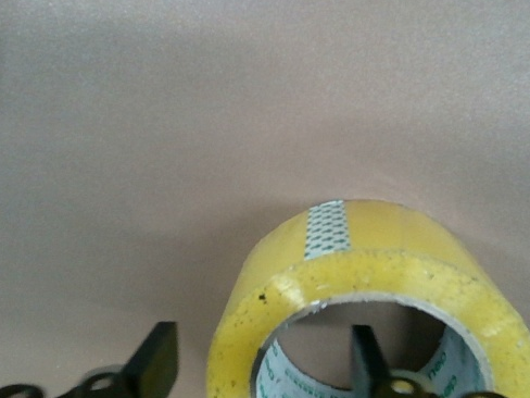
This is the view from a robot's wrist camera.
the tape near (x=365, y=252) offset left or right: right: 3.2 centimeters
